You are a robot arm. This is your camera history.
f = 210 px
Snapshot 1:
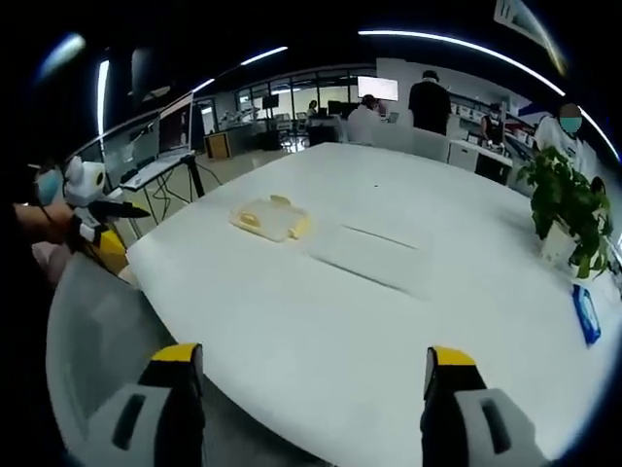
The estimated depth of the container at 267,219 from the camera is 43.7cm.
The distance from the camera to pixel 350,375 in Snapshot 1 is 19.0cm.
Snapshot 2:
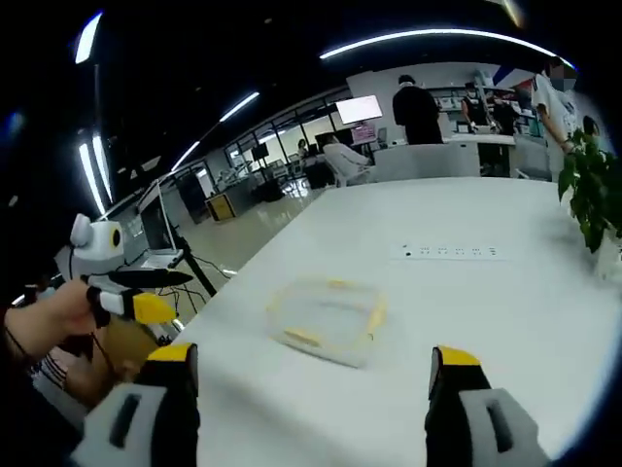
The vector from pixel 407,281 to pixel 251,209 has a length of 449.3cm.
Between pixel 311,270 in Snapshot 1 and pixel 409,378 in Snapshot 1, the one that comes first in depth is pixel 409,378 in Snapshot 1.
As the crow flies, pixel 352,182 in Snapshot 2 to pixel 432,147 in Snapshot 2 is 134.0cm.
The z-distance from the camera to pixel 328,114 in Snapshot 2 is 411.1cm.
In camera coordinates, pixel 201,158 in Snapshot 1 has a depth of 450.9cm.
